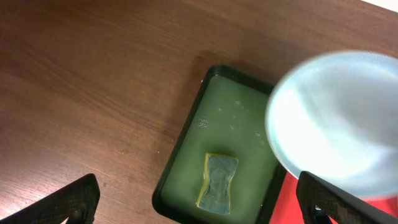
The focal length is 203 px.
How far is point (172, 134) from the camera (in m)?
0.378
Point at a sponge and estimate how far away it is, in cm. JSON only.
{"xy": [217, 183], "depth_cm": 33.4}
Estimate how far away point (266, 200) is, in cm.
34.6
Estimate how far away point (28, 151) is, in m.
0.370
